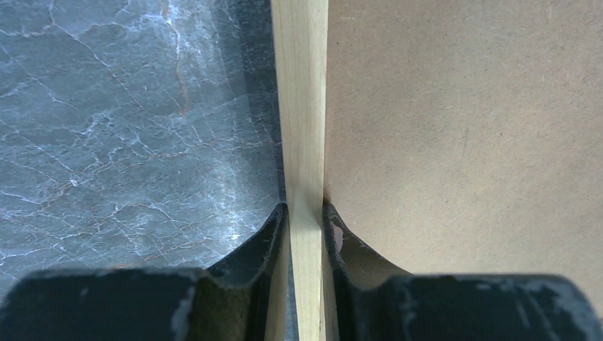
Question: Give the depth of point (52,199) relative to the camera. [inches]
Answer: 5.4

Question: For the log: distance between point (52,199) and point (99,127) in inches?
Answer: 1.9

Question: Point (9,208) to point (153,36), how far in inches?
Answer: 4.2

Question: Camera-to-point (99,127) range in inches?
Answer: 4.6

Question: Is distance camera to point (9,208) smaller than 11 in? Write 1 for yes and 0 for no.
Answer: 1

